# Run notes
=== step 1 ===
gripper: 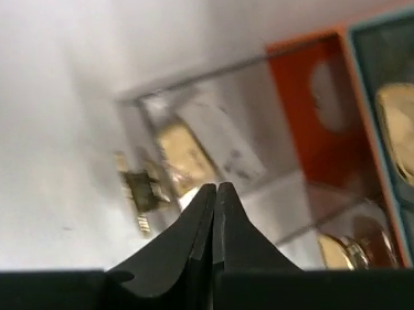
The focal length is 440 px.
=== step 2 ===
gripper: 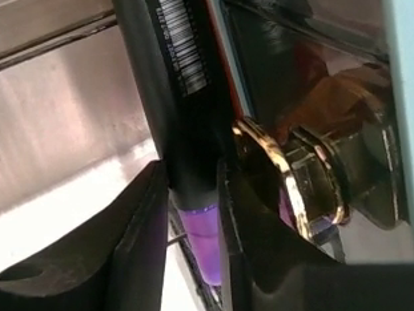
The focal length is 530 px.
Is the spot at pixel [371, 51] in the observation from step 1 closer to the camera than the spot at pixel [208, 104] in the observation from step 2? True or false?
False.

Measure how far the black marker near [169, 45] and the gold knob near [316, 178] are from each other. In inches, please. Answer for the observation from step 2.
1.9

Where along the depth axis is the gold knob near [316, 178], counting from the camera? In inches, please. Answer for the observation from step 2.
4.5

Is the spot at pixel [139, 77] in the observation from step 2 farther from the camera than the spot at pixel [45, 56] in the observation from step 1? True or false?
False.

